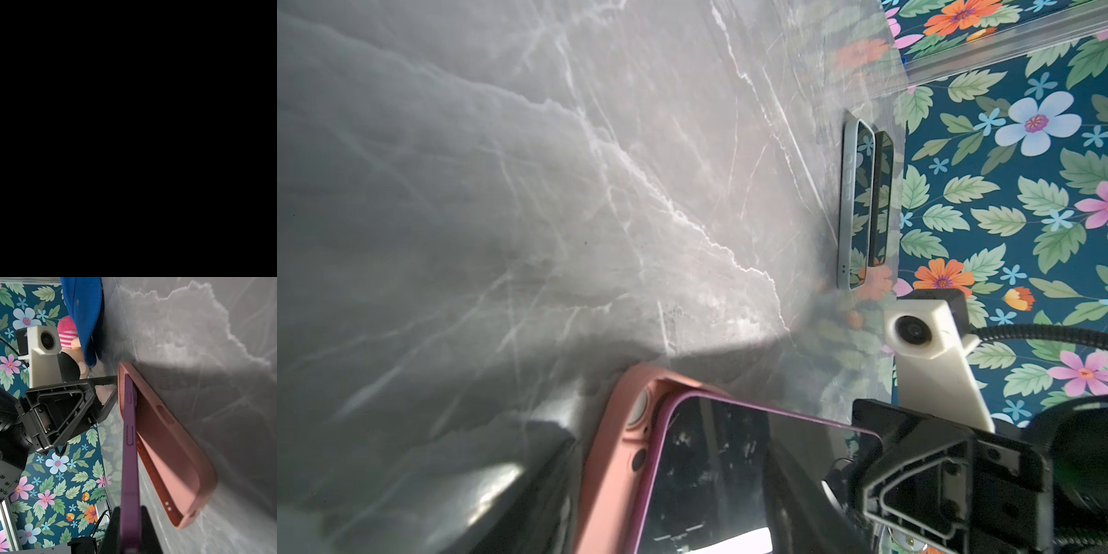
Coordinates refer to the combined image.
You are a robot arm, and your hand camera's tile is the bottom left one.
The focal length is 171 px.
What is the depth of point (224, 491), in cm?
9.1
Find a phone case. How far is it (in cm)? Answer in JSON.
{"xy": [169, 449], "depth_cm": 12.1}
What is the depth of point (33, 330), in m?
0.207
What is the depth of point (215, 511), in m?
0.100
